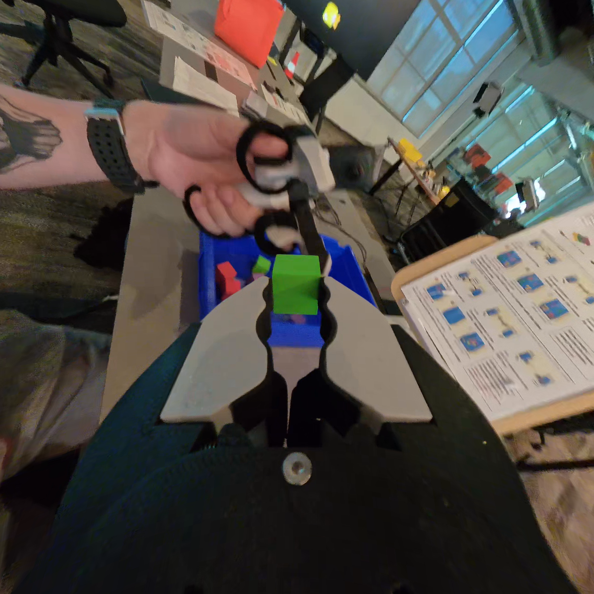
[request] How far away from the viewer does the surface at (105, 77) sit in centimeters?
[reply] 165.9cm.
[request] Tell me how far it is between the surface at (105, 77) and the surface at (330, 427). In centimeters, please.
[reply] 248.3cm.
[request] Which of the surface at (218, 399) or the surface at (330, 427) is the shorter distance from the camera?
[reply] The surface at (218, 399).
